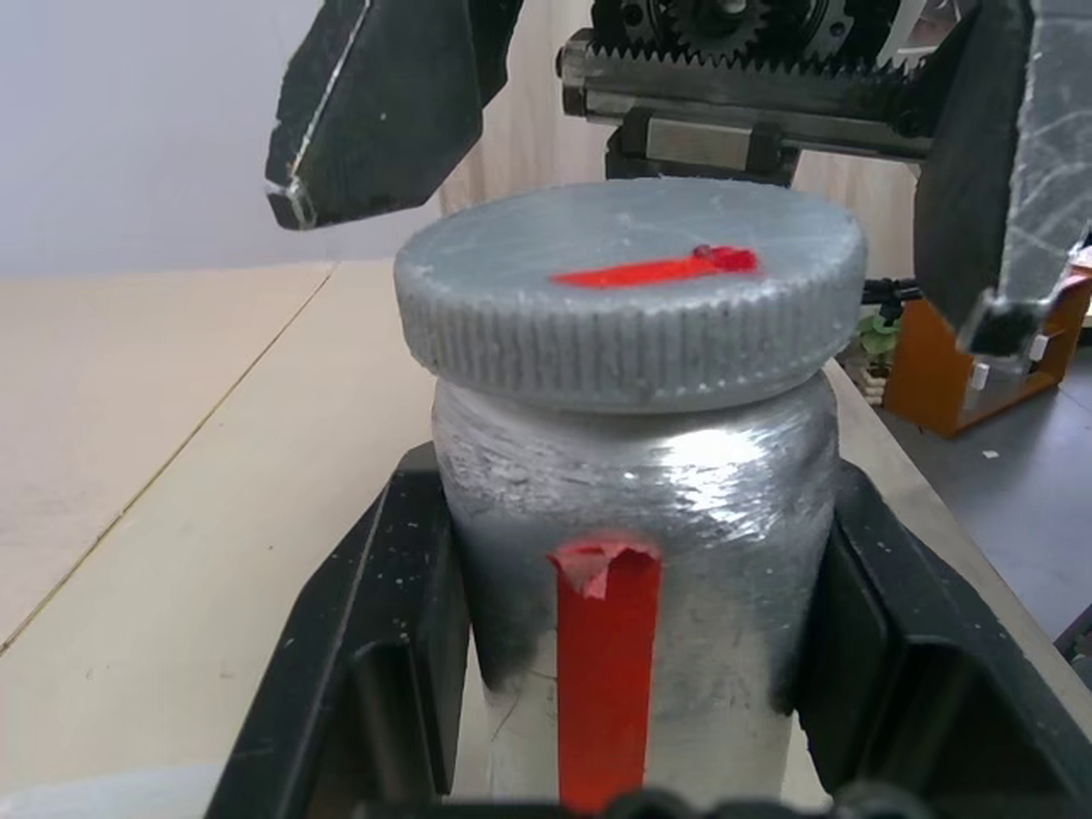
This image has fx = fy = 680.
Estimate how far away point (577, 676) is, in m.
0.07
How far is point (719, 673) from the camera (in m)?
0.07
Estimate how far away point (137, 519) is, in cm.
31.5
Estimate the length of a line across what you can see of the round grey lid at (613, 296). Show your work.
Real span ≈ 4.2 cm
Opposite edges: (398, 296), (859, 296)
Span in pixels = 859 - 398 = 461 px
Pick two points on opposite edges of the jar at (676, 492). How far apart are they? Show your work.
Real span ≈ 3.8 cm
Opposite edges: (447, 496), (831, 490)
Span in pixels = √((831 - 447)² + (496 - 490)²) = 384 px
